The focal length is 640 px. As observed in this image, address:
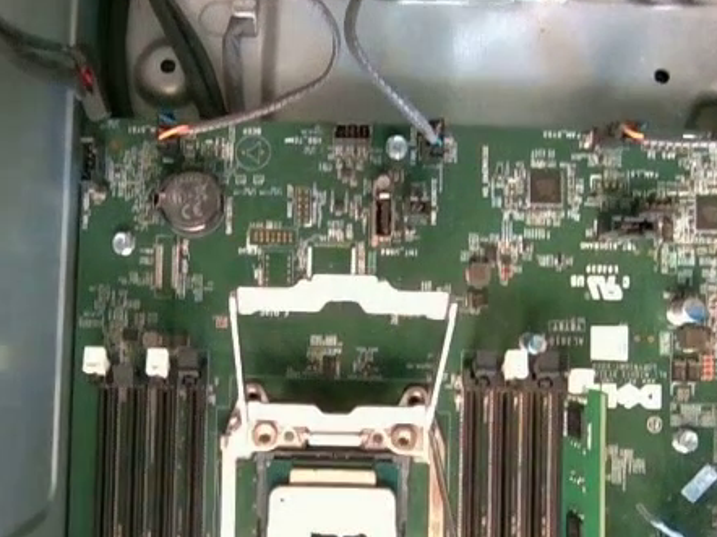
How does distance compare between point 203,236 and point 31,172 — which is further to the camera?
point 203,236

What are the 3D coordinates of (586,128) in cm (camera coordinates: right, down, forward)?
(8.4, -5.2, 24.8)

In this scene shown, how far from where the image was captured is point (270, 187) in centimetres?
22.5

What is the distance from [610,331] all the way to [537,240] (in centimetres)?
4.0

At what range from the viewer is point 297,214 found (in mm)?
224

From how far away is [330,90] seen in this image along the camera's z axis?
9.58 inches

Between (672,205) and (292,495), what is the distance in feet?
0.540

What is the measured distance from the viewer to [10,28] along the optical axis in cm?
15.5

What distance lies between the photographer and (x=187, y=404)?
0.695 feet

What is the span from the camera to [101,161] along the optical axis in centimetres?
22.1

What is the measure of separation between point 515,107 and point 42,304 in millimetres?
181

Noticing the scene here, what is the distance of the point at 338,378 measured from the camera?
220 millimetres

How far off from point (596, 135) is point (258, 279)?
128 millimetres

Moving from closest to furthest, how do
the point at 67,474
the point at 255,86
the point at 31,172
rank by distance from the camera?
the point at 31,172 < the point at 67,474 < the point at 255,86

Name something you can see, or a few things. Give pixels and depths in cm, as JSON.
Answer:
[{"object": "cpu cover", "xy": [339, 299], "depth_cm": 22.0}]

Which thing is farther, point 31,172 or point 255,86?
point 255,86

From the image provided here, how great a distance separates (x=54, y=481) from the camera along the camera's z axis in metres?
0.203

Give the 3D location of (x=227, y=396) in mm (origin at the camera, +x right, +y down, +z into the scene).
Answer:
(-45, 44, 217)
